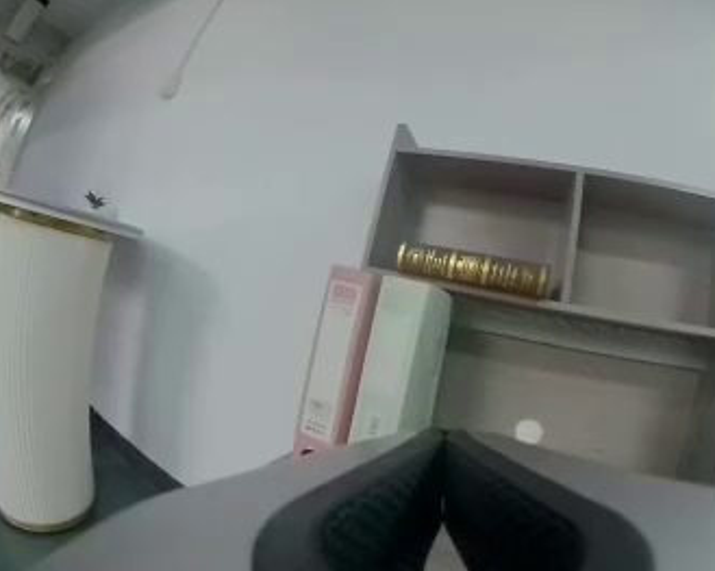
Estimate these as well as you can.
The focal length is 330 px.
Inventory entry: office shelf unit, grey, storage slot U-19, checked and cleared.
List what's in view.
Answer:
A grey shelf unit, a dark and gold book, a pink binder, a pale green binder, a white ribbed column-like piece and dark gripper fingers.
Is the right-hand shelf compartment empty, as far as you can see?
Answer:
Yes, looks empty
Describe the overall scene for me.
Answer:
It's a tilted indoor view of a pale wall with a grey shelf unit on the right and a tall white ribbed column-like piece on the left. A dark book with gold decoration lies on the shelf, and a pink and a pale green binder stand below it. Dark gripper fingers show at the bottom edge.
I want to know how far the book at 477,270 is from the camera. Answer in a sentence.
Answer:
The depth is 42.3 cm.
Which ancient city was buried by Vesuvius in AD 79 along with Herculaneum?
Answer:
Pompeii
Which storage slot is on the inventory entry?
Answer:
U-19
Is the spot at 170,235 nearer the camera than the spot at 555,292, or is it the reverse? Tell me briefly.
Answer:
Going with the spot at 555,292.
